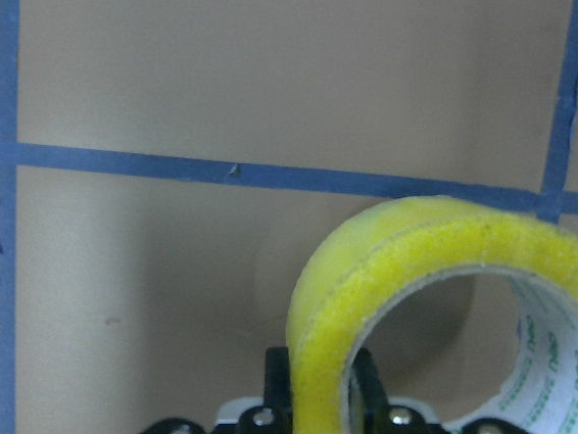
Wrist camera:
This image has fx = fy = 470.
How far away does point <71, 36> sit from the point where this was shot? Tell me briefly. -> Looks like 7.9 inches.
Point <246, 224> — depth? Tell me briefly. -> Close to 8.4 inches.
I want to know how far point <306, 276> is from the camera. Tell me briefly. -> Its depth is about 6.8 inches.
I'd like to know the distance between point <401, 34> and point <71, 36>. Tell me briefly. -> They're about 5.6 inches apart.
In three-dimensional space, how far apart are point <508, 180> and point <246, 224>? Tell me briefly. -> It's about 4.6 inches.
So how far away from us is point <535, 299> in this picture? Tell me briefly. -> 6.7 inches.
